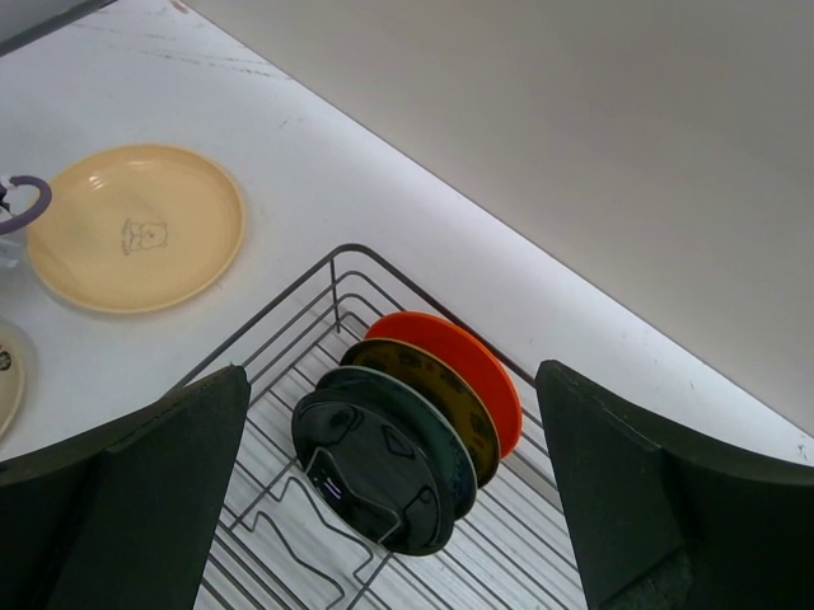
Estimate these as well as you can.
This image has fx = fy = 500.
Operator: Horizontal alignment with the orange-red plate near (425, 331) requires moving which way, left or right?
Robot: Right.
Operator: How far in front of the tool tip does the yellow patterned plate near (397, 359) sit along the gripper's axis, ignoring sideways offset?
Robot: Approximately 0.133 m.
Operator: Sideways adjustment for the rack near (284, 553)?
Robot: Left 0.097 m.
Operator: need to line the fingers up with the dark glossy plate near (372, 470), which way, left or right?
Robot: Left.
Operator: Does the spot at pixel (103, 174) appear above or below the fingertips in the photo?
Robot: Above.
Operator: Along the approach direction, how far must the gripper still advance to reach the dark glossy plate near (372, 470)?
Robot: Approximately 0.064 m.
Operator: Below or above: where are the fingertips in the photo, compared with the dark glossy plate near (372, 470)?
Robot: Above.
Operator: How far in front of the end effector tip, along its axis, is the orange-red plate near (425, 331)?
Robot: Approximately 0.148 m.
